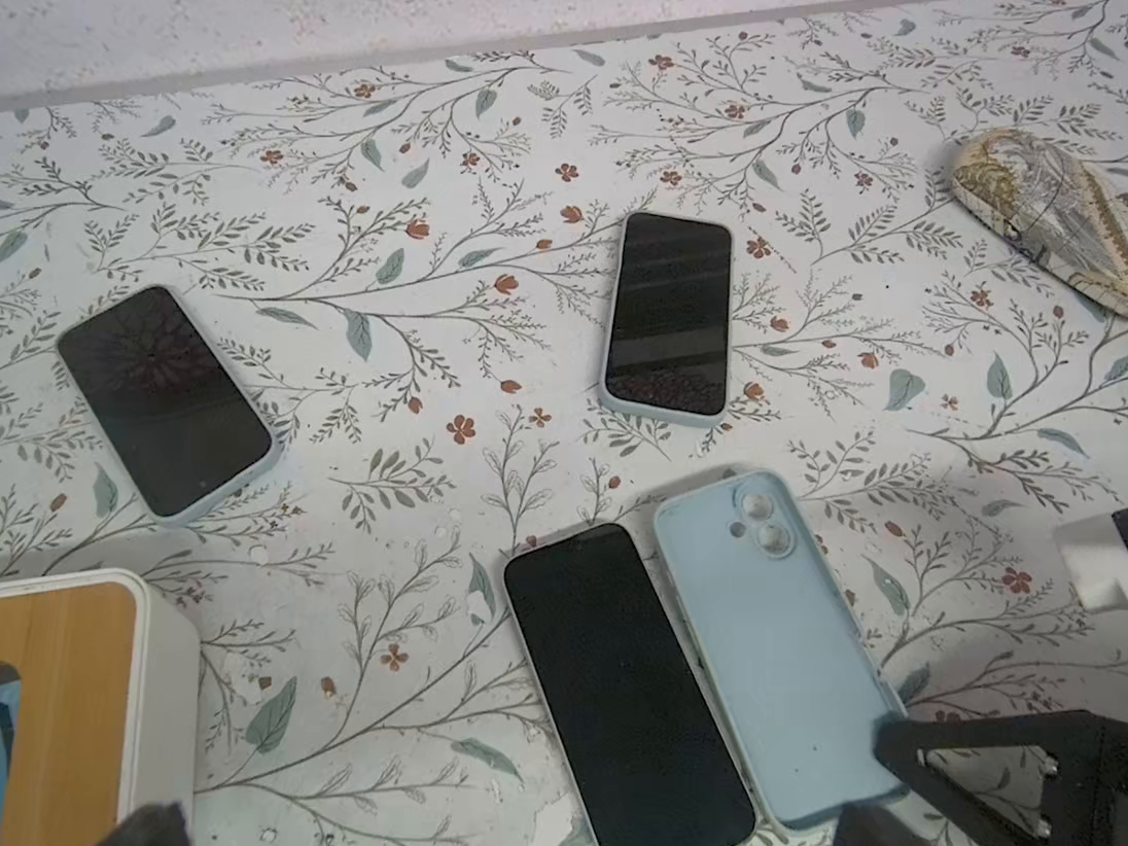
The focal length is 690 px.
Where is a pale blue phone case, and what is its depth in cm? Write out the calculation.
Position in the image: (805, 696)
Opposite edges: (707, 678), (852, 616)
Size in the image = √((852 − 707)² + (678 − 616)²) = 158 px
True size ≈ 8.1 cm
Depth = focal length × true size ÷ size in the image = 690 × 8.1 ÷ 158 = 35.4 cm
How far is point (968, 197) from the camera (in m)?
0.466
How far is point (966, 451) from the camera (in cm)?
38.8
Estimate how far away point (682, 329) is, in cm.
41.1
